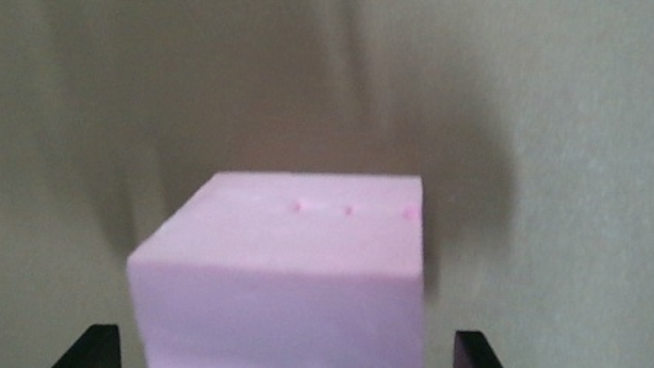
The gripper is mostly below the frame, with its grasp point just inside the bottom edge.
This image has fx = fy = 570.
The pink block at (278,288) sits 6 cm from the gripper's fingertips.
